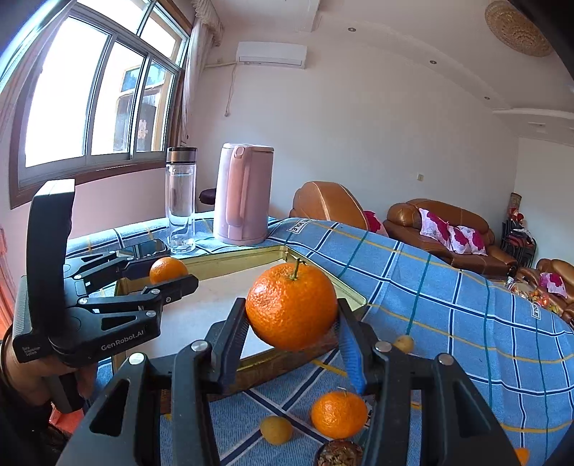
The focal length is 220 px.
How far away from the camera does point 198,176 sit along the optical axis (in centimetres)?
241.2

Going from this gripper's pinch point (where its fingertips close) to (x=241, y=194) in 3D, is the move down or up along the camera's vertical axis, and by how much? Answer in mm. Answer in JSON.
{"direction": "up", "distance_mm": 137}

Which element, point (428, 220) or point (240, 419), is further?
point (428, 220)

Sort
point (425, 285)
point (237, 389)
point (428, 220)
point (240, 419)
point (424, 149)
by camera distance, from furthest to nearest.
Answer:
point (424, 149), point (428, 220), point (425, 285), point (237, 389), point (240, 419)

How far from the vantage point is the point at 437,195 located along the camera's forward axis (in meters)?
2.519

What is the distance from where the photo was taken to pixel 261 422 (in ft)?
0.445

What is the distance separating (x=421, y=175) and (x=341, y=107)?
136.4 cm

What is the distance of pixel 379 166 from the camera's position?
7.914 ft

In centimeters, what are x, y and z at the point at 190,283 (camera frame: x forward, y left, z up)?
(17.9, 8.8, -3.2)

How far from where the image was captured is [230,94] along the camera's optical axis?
6.693 ft

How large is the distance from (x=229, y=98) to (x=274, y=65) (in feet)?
2.150

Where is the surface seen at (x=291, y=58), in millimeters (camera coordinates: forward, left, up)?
(1779, -19, 2084)

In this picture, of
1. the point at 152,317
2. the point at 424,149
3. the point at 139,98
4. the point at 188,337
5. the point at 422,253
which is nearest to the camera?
the point at 152,317

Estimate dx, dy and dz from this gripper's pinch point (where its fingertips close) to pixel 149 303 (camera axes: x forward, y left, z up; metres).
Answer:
(0.004, 0.103, -0.005)

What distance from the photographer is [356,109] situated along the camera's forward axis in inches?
84.39

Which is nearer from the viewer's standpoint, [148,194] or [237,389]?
[237,389]

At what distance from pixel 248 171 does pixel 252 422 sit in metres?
0.400

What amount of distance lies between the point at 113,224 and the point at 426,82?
12.425ft

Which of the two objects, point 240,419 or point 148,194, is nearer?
point 240,419

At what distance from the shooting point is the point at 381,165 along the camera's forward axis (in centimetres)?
240.6

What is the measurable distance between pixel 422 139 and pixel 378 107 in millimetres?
736

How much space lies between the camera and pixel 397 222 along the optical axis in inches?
93.57

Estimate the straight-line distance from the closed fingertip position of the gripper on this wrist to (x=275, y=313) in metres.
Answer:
0.039

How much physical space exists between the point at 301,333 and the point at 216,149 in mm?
2652

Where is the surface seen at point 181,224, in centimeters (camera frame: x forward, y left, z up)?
(40.5, 21.7, 4.4)

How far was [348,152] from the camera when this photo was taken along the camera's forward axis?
92.64 inches

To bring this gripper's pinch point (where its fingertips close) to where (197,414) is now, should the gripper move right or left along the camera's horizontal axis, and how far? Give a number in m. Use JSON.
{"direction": "left", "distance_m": 0.026}
